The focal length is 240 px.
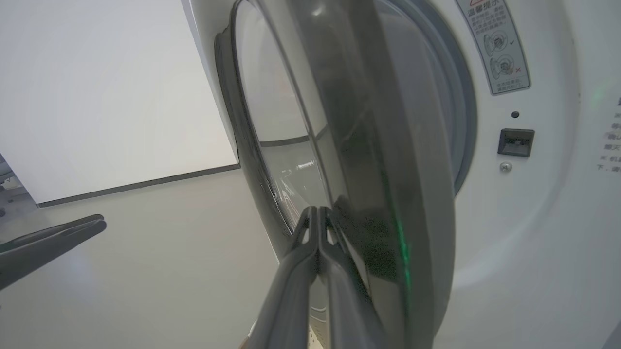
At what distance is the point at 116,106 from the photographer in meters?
1.214

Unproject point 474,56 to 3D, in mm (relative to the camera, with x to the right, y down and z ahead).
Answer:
(123, -89, 174)

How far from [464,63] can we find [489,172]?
9.3cm

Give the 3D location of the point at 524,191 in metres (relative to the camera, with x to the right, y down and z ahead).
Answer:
(0.167, 0.013, 0.181)

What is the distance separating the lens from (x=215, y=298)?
0.672 m

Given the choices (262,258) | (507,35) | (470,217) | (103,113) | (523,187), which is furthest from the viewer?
(103,113)

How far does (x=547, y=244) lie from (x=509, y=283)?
5.5cm

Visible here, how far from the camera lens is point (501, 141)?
18.3 centimetres

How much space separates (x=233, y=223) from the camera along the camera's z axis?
3.231 ft

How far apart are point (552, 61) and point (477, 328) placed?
0.267 metres

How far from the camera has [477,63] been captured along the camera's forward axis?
6.83 inches

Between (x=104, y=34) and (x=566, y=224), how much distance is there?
1662mm

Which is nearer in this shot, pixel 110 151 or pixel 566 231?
pixel 566 231

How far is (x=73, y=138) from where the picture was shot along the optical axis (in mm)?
1221

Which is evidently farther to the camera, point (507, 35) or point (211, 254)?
point (211, 254)

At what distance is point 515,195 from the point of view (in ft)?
0.617

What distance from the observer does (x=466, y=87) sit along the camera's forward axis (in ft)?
0.610

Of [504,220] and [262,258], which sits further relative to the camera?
[262,258]

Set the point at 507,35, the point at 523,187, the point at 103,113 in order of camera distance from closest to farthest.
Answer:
1. the point at 507,35
2. the point at 523,187
3. the point at 103,113

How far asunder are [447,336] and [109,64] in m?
1.639

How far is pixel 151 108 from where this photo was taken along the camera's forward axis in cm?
125.3

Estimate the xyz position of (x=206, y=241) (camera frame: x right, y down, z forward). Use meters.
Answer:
(-0.399, 0.255, 0.900)

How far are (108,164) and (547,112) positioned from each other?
172.8 centimetres
